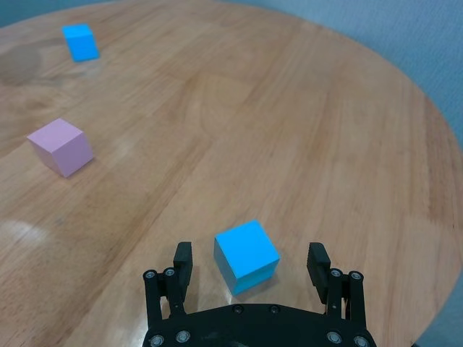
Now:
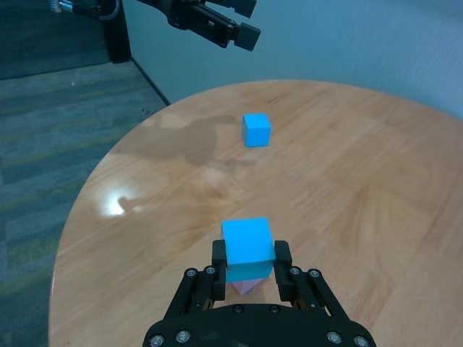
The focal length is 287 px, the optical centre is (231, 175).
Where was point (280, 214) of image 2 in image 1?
[109, 109]
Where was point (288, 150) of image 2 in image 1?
[121, 58]
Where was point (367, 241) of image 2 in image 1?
[194, 113]
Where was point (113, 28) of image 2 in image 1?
out of view
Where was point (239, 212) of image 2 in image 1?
[65, 115]
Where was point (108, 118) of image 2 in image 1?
out of view
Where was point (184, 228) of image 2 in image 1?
[2, 140]
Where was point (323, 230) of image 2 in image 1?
[152, 113]
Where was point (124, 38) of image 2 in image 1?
out of view
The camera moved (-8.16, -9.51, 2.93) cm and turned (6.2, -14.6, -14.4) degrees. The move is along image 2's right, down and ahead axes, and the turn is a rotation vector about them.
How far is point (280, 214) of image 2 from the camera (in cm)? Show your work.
In image 1: (109, 109)
Lens distortion: small
Without the rotation = (109, 109) rotated by (-6.2, 14.6, 14.4) degrees = (204, 127)
Disparity in y = 127 - 214 = -87 px
Pixels from centre = 127 - 175 = -48 px
Depth = (focal length * move down - pixels from centre * move ahead) / disparity = (287 * (-9.51) - (-48) * 2.93) / (-87) = (-2729.37 - (-140.64)) / (-87) = -2588.73 / (-87) = 29.8 cm
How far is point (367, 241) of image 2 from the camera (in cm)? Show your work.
In image 1: (194, 113)
Lens distortion: small
Without the rotation = (194, 113) rotated by (-6.2, 14.6, 14.4) degrees = (279, 146)
Disparity in y = 146 - 241 = -95 px
Pixels from centre = 146 - 175 = -29 px
Depth = (focal length * move down - pixels from centre * move ahead) / disparity = (287 * (-9.51) - (-29) * 2.93) / (-95) = (-2729.37 - (-84.97)) / (-95) = -2644.4 / (-95) = 27.8 cm
